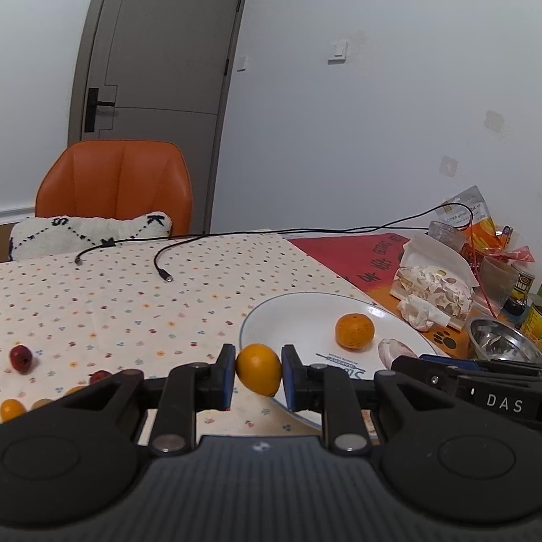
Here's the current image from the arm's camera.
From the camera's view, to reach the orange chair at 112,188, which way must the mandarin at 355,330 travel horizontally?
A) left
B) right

A)

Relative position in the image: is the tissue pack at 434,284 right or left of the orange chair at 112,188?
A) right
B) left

A)

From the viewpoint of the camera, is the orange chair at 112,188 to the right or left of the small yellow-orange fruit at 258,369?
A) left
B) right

A)

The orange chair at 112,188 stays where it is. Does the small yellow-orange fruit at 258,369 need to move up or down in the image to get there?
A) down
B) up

B)

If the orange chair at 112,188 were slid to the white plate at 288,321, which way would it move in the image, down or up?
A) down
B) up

A)

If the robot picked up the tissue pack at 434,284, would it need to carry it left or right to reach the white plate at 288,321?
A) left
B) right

A)

